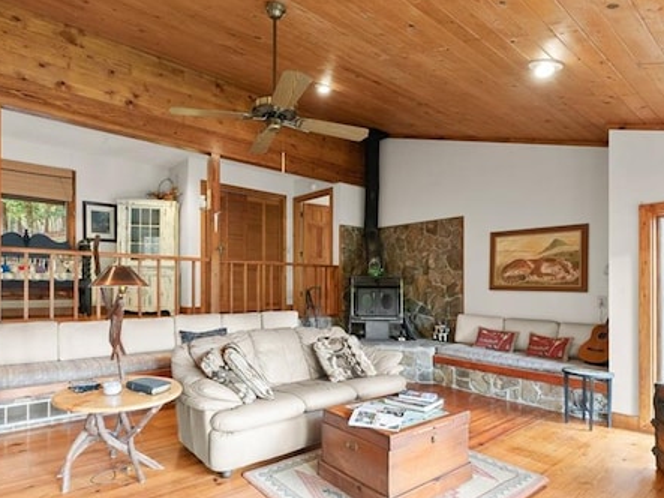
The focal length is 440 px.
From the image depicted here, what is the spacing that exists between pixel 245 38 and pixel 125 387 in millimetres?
3074

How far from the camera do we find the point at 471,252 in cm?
609

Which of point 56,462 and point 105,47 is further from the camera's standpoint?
point 105,47

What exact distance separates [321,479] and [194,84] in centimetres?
422

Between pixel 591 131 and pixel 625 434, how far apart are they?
2.79 meters

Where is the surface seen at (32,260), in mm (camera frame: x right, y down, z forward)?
(-4435, 165, 6089)

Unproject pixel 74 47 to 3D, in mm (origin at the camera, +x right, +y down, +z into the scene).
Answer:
(-2472, -1923, 4069)

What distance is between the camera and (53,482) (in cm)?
255

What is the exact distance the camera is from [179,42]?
166 inches

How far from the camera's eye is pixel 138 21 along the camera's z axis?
3.85 meters

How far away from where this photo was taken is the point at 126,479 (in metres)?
2.65

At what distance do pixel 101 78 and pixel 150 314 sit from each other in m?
3.67

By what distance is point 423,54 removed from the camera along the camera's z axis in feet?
11.4

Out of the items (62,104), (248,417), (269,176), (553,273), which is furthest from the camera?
(269,176)

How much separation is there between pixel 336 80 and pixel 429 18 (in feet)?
5.82

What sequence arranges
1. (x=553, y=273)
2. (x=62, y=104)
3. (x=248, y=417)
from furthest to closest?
1. (x=553, y=273)
2. (x=62, y=104)
3. (x=248, y=417)

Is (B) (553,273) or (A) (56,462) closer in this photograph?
(A) (56,462)

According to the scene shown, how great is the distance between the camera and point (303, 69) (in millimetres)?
4308

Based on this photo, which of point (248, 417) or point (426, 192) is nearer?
point (248, 417)

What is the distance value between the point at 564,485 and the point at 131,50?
524 cm

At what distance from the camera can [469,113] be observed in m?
4.85

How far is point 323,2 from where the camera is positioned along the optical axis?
303cm

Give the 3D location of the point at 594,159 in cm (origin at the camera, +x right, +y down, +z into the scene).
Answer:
(281, -95, 511)
